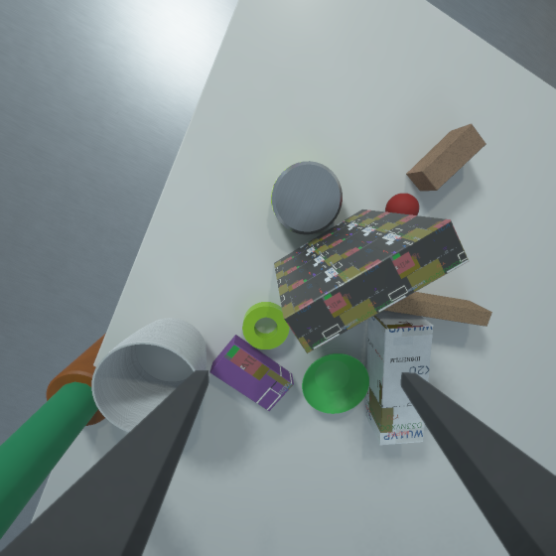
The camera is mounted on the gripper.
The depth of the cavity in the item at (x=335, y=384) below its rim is 2.2 centimeters.
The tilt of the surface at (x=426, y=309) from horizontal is 0°.
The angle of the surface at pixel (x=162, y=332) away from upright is 6°.
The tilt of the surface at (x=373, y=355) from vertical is 0°.
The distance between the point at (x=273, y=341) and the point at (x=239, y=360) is 5.3 centimeters.
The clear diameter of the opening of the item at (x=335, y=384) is 9.5 centimeters.
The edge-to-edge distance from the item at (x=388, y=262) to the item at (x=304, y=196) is 0.9 centimeters.
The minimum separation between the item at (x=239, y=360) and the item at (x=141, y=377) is 0.7 centimeters.
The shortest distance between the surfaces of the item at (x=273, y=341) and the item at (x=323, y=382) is 5.0 centimeters.
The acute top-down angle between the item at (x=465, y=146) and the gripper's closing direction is 45°.
